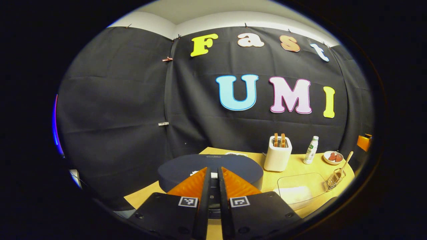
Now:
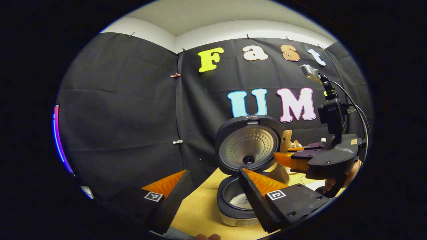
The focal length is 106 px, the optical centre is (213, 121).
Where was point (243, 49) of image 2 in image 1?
[238, 36]
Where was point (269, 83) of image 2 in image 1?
[262, 70]
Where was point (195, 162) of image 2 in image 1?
[180, 146]
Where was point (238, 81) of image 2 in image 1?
[228, 66]
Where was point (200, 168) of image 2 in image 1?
[184, 153]
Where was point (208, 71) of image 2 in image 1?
[199, 55]
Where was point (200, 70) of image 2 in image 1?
[191, 54]
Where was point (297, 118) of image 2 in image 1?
[290, 109]
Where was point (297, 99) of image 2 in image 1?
[292, 90]
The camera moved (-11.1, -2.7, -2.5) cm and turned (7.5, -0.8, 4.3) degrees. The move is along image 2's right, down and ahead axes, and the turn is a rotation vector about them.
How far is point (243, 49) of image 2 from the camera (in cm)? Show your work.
Match in image 1: (238, 36)
Lens distortion: too large to triangulate
Estimated depth ≈ 79.1 cm
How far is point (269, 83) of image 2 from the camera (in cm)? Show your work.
Match in image 1: (262, 70)
Lens distortion: too large to triangulate
Estimated depth ≈ 75.0 cm
